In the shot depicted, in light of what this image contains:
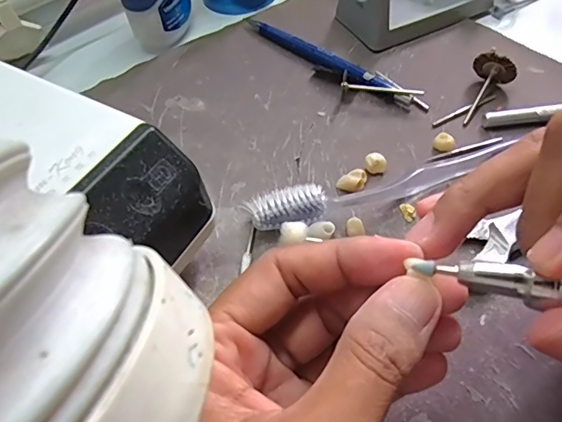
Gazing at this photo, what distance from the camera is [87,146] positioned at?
172 millimetres

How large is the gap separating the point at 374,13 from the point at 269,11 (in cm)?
8.6

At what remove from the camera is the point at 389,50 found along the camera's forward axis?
30.2 cm

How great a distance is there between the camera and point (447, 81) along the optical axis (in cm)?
27.8

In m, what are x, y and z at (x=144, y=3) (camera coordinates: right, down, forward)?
(-0.086, -0.131, 0.294)

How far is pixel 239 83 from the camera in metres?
0.29

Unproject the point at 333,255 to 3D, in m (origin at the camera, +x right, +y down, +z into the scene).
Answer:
(0.016, 0.013, 0.142)

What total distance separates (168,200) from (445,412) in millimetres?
129

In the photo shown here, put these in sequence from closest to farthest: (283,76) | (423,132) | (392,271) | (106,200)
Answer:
(392,271) < (106,200) < (423,132) < (283,76)

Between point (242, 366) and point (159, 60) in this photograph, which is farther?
point (159, 60)

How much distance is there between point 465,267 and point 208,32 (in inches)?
10.54

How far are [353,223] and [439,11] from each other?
17.5cm

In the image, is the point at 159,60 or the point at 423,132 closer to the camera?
the point at 423,132

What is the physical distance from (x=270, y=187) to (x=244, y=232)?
31 millimetres

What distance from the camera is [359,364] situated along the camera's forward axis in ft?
0.38

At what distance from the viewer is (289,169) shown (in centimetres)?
24.8

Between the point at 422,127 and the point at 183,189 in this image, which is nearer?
the point at 183,189

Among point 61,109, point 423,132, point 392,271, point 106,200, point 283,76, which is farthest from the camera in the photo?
point 283,76

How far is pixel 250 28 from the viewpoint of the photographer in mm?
327

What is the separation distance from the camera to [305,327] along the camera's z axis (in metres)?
0.15

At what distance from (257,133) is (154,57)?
0.360ft

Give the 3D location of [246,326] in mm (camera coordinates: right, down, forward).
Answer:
(-10, 35, 140)

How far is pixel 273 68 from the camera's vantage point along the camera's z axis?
0.987ft
